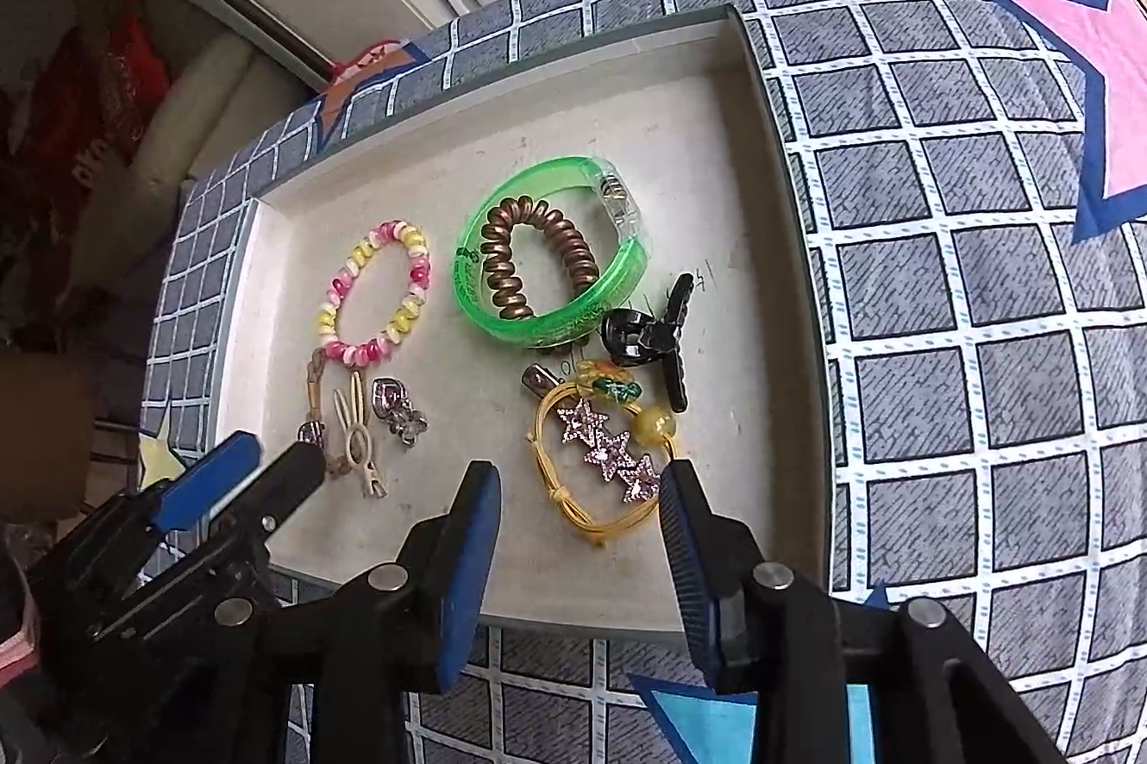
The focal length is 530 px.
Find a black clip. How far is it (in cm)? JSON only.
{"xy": [636, 341], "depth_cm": 16.3}
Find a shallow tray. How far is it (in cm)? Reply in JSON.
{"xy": [669, 103], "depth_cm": 20.3}
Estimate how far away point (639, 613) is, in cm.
15.9
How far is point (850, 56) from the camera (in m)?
0.17
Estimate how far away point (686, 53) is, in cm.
19.0
